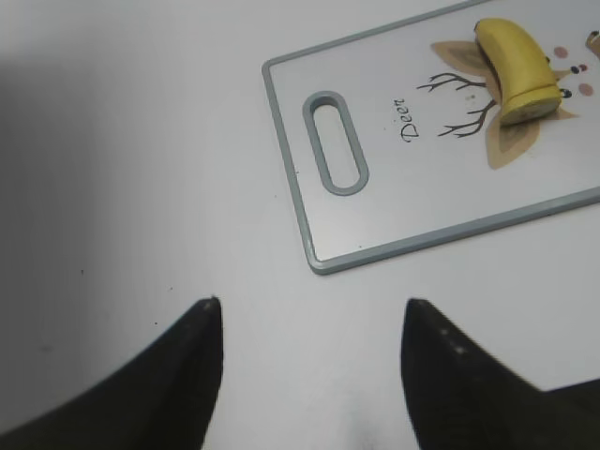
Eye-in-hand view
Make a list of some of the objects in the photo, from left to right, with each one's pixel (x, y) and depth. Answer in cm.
white cutting board: [401, 84]; 41.3 cm
yellow toy banana: [530, 90]; 36.0 cm

